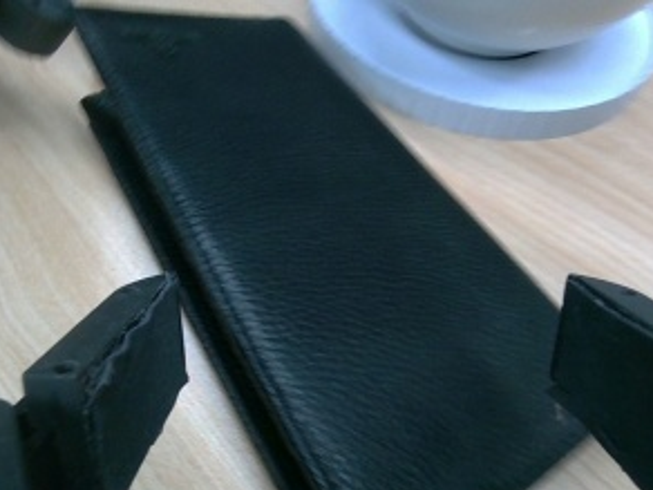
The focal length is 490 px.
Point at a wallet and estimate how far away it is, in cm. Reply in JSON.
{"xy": [374, 321], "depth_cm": 13.7}
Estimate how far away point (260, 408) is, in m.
0.13
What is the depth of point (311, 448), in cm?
11.8
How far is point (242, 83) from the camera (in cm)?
18.6
